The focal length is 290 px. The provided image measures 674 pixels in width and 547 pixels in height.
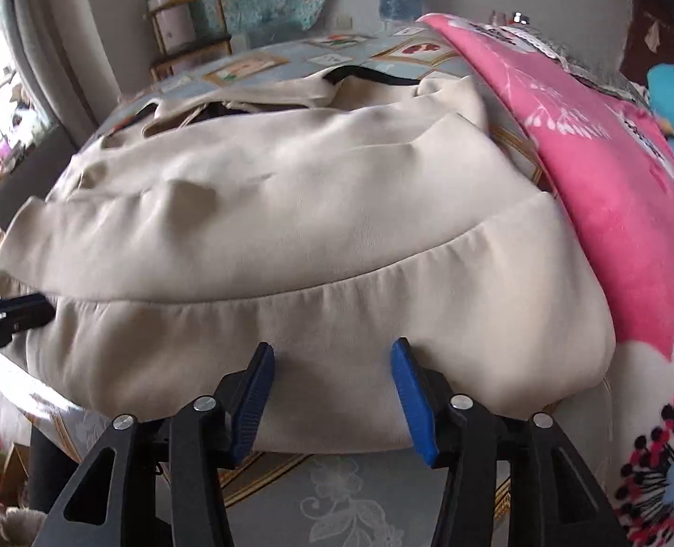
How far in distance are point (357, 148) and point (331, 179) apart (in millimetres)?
35

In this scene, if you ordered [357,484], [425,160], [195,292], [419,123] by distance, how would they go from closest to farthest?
[357,484] → [195,292] → [425,160] → [419,123]

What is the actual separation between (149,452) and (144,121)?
0.390m

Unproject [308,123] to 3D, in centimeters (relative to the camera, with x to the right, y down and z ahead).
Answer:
(-2.2, -12.1, 21.0)

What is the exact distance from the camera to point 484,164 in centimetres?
14.2

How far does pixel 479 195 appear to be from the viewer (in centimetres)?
13.5

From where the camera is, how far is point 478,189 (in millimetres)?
137

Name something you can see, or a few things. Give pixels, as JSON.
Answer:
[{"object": "pink floral blanket", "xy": [617, 212]}]

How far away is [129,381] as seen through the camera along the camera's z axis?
0.343 ft

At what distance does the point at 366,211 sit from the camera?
14.4cm

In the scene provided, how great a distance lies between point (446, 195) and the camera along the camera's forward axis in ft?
0.462

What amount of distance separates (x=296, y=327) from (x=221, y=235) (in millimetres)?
67

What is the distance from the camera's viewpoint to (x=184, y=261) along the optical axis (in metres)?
0.139

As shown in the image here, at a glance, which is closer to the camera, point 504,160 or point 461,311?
point 461,311

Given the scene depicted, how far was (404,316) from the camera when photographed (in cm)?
12.4

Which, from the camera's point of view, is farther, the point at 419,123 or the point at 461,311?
the point at 419,123

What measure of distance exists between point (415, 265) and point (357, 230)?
1.32 inches

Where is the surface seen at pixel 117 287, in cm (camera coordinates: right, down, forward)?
(-12.3, 0.8, 12.9)
